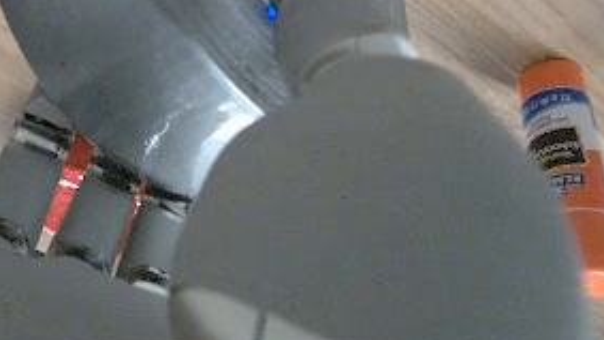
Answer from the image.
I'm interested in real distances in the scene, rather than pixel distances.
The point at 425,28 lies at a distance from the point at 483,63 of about 3.8 cm.
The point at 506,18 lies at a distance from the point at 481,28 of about 1.1 cm.
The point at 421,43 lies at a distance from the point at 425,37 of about 0.4 cm.
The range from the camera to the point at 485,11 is 26.2 cm.
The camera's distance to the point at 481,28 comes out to 27.1 cm.
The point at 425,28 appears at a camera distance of 27.2 cm.
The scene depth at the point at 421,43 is 28.0 cm.
